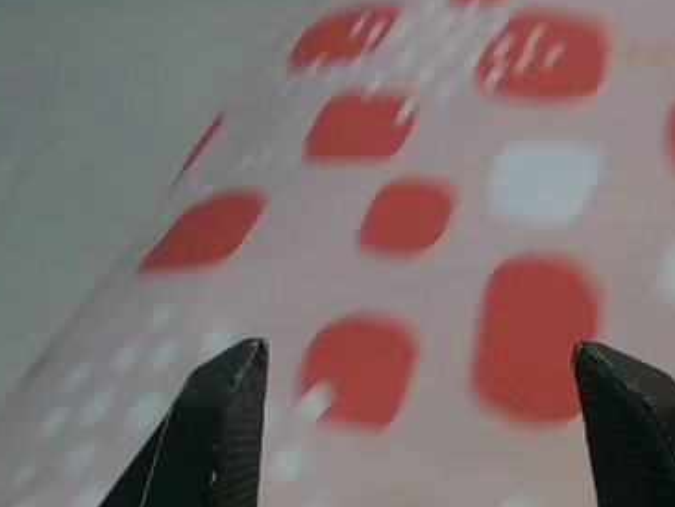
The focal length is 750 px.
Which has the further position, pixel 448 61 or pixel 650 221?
pixel 448 61

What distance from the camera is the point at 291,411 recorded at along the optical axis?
26.5cm

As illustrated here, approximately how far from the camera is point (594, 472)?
105 millimetres

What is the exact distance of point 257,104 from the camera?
16.22 inches

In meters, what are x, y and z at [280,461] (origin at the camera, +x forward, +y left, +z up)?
(0.254, 0.019, -0.072)

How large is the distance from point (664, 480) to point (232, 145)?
337 mm

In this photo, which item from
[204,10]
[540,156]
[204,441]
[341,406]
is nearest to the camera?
[204,441]

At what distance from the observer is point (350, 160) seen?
34.5 cm

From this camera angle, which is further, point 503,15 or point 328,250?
point 503,15

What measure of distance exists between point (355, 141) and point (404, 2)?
0.120 meters

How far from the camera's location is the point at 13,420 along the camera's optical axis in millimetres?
314

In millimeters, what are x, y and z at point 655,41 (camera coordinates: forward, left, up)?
(380, -167, 111)

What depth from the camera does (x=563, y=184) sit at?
315 millimetres

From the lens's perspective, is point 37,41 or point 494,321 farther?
point 37,41

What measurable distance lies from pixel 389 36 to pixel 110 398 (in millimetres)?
241

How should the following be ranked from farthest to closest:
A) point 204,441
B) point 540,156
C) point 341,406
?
point 540,156
point 341,406
point 204,441

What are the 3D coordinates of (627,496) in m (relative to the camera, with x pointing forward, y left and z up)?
(0.089, -0.036, -0.030)

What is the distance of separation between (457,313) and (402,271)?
3.0 cm

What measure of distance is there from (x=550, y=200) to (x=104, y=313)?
202 millimetres

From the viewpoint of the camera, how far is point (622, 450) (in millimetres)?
92

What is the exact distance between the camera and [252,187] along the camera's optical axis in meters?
0.353

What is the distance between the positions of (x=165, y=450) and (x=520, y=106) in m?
0.302

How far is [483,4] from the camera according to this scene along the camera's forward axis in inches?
16.07
